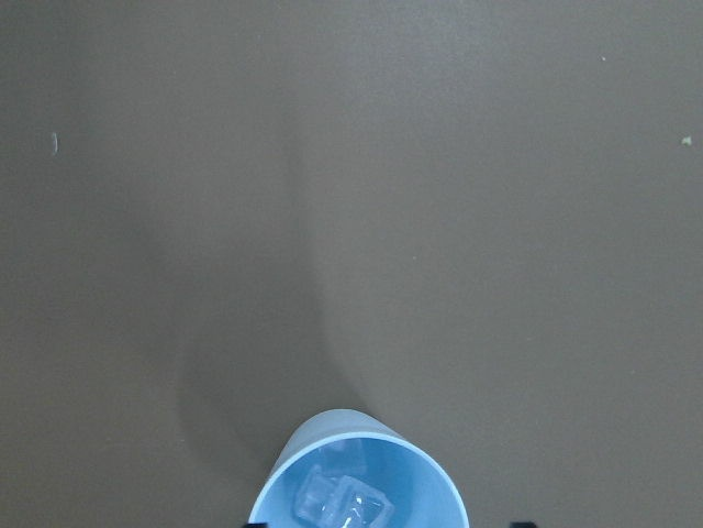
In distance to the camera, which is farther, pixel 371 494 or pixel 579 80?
pixel 579 80

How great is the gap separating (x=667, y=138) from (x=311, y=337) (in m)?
0.221

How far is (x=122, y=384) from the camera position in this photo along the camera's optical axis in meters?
0.243

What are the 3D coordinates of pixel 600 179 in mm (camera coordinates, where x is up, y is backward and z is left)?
(47, -274, -133)

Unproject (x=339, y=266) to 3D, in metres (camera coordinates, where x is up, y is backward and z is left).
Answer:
(0.000, -0.257, 0.006)

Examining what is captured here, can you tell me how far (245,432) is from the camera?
0.814 feet

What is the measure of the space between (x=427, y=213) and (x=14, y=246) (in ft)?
0.659

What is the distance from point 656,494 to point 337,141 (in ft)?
0.817

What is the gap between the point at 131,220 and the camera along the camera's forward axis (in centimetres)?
24.8

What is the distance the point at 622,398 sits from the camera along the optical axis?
269 mm

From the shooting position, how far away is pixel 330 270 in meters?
0.256

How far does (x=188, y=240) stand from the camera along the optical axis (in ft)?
0.820

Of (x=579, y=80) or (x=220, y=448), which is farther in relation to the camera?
(x=579, y=80)

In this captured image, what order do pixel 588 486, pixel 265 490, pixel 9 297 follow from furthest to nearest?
pixel 588 486, pixel 9 297, pixel 265 490

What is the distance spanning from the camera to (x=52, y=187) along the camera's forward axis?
0.803 feet

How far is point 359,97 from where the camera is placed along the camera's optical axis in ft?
0.861

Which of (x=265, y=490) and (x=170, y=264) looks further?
(x=170, y=264)

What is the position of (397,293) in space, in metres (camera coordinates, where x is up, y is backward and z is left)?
(-0.013, -0.259, -0.023)

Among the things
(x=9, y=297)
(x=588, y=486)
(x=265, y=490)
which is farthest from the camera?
(x=588, y=486)

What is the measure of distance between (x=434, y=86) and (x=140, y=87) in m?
0.148

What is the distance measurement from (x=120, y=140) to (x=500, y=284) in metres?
0.203

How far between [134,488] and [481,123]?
25.0 centimetres

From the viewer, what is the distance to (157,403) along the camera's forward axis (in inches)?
9.63
